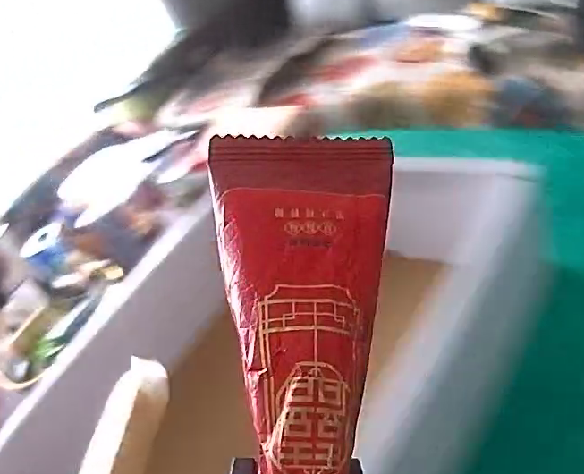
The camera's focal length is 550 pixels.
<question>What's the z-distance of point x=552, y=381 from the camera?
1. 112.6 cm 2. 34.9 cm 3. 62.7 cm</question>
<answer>2.</answer>
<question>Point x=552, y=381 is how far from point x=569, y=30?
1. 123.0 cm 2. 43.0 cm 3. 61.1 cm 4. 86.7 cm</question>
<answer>4.</answer>
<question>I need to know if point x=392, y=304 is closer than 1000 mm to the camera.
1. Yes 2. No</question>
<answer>1.</answer>
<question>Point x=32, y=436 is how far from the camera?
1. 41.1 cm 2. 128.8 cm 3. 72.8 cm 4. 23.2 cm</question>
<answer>1.</answer>
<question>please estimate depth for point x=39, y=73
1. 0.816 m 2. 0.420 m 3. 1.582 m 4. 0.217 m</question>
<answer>3.</answer>
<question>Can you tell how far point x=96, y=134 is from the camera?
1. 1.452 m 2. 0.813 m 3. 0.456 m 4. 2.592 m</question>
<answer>1.</answer>
